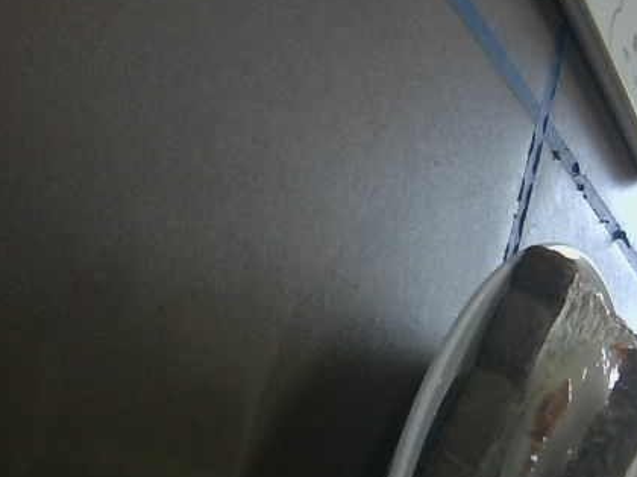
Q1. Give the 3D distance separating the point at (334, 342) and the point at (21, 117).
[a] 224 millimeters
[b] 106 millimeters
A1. b

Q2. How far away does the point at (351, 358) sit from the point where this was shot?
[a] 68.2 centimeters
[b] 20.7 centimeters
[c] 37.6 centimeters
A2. b

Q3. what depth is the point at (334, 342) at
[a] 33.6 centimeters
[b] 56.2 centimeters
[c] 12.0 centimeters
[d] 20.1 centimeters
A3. d

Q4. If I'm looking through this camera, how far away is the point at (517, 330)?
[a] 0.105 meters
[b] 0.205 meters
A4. b

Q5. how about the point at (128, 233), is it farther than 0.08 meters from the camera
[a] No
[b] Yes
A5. b

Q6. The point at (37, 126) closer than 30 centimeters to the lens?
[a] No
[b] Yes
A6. b

